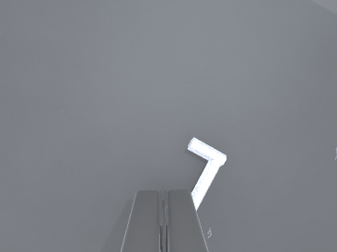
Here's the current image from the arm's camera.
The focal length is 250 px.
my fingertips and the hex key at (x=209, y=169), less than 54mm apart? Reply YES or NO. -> YES
